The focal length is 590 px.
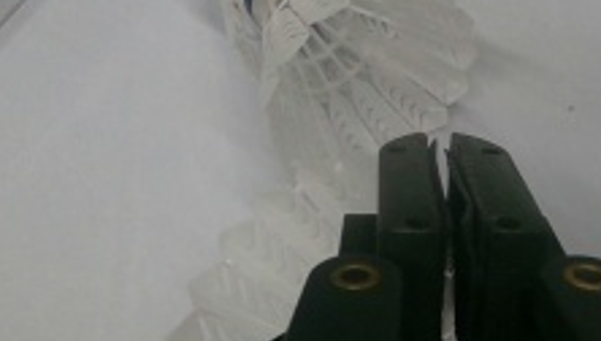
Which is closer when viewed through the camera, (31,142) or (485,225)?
(485,225)

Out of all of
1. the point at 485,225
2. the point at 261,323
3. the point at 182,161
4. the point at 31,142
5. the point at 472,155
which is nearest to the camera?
the point at 485,225

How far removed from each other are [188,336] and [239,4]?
0.104 metres

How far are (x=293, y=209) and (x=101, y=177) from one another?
7.3cm

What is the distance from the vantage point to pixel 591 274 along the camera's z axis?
6.9 centimetres

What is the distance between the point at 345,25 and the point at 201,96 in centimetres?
5.8

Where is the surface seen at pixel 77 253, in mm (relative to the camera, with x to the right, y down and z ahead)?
(-72, 27, 206)

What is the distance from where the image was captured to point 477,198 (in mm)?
84

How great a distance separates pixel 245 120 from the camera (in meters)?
0.205

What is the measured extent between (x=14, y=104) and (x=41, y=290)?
3.04 inches

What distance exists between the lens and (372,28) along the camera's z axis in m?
0.184

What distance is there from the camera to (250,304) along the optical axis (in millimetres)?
179

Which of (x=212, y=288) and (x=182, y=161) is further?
(x=182, y=161)

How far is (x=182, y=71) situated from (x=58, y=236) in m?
0.070

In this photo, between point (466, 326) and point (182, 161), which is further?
point (182, 161)

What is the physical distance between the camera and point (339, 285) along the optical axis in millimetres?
72

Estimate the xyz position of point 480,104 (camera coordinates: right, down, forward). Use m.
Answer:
(0.056, -0.021, 0.178)

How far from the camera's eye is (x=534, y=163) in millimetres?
166

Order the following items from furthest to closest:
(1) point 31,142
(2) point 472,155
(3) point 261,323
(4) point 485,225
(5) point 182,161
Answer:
(1) point 31,142 > (5) point 182,161 > (3) point 261,323 > (2) point 472,155 > (4) point 485,225

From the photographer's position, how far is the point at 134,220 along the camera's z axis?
0.669 feet

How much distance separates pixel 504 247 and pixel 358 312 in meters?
0.023

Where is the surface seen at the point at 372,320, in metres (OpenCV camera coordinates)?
(0.008, 0.017, 0.065)

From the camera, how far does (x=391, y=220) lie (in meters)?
0.081
